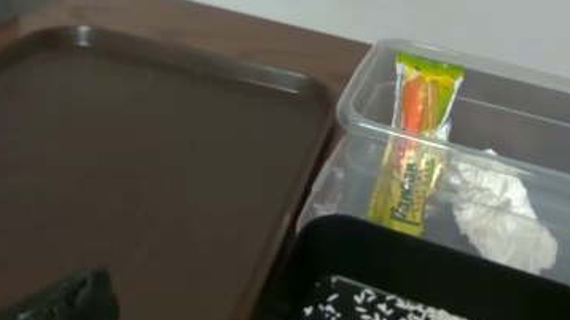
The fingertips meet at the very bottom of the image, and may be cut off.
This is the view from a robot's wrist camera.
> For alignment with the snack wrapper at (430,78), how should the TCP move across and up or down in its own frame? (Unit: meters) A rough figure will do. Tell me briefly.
Go 0.05 meters right and 0.05 meters down.
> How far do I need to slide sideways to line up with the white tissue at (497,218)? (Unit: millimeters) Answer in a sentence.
The left/right displacement of the white tissue at (497,218) relative to the tool tip is 86 millimeters right.
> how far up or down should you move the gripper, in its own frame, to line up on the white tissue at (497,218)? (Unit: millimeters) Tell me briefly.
Go 123 millimeters down.
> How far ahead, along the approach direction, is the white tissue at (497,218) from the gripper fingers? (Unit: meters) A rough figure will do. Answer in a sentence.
In the gripper's forward direction, the gap from the tips to the white tissue at (497,218) measures 0.20 meters.
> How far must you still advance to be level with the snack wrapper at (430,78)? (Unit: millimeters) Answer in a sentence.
The approach depth from the fingertips to the snack wrapper at (430,78) is about 258 millimeters.
